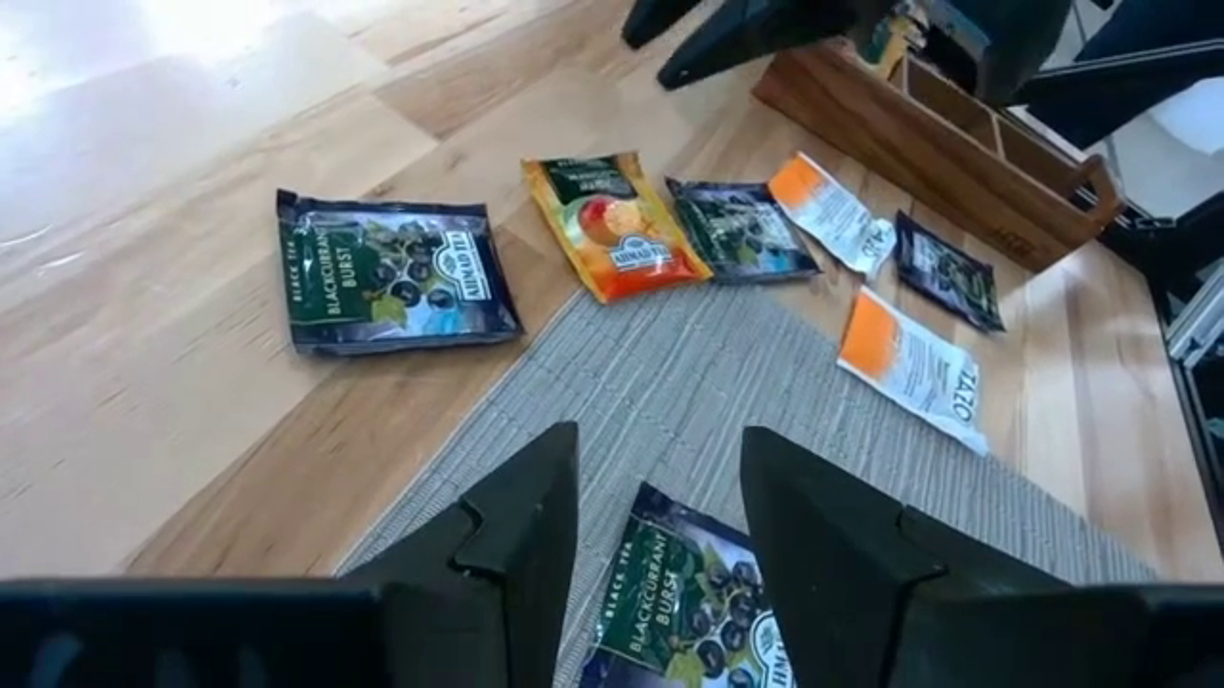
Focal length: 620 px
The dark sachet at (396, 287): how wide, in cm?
7.1 centimeters

